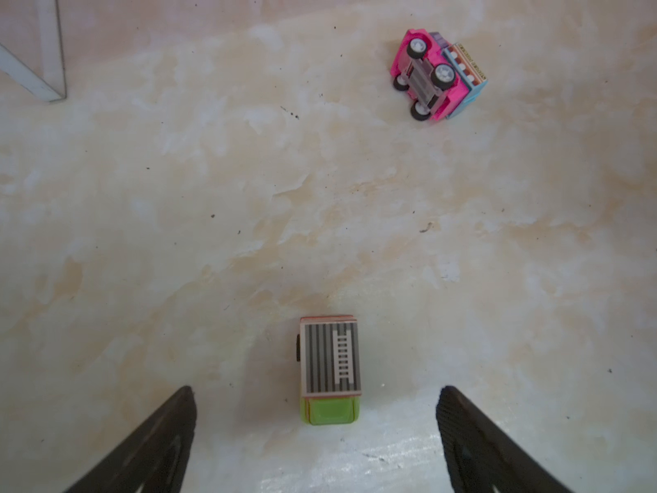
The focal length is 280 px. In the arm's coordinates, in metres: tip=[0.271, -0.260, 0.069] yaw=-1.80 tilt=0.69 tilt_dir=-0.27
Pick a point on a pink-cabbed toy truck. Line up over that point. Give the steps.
Pink-cabbed toy truck: pixel (435, 70)
Where the gripper would land: (317, 378)
Offset right in the picture ≈ 0.067 m
Offset up in the picture ≈ 0.149 m
Picture right, in the arm's axes = (cos(yaw), sin(yaw)) = (cos(-1.80), sin(-1.80)) = (-0.227, -0.974)
Picture up, in the arm's axes = (-sin(yaw), cos(yaw)) = (0.974, -0.227)
Move = offset right × picture right + offset up × picture up = 0.067 × (-0.227, -0.974) + 0.149 × (0.974, -0.227) = (0.130, -0.099) m
New position = tip + move = (0.271, -0.260) + (0.130, -0.099) = (0.401, -0.359) m
Distance to move = √(0.130² + (-0.099)²) = 0.163 m
Lined up before the move (within 0.02 m)? 0.163 ≥ 0.02, so no
